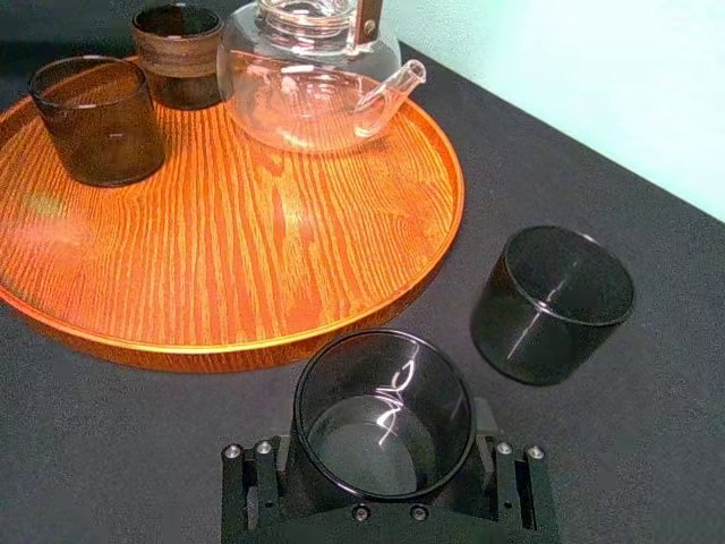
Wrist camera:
Of point x=206, y=507 and point x=562, y=379, the one farther from the camera is point x=562, y=379.
The camera is separated from point x=53, y=129 by 27 cm.
Between point x=676, y=245 and point x=113, y=440, the one closer to the camera is point x=113, y=440.
The depth at point x=173, y=118 is 36 cm.
From where the picture was taken, point x=186, y=210 is about 29 cm away.
